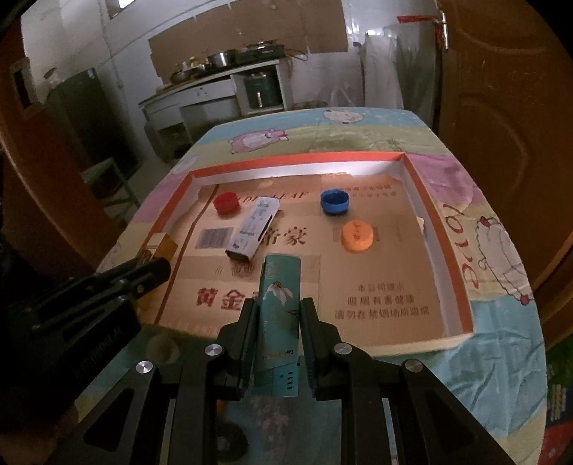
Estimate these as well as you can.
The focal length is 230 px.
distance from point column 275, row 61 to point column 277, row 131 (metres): 1.18
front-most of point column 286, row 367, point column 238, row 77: point column 286, row 367
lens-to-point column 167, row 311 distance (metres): 0.19
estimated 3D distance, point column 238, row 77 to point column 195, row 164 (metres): 1.36
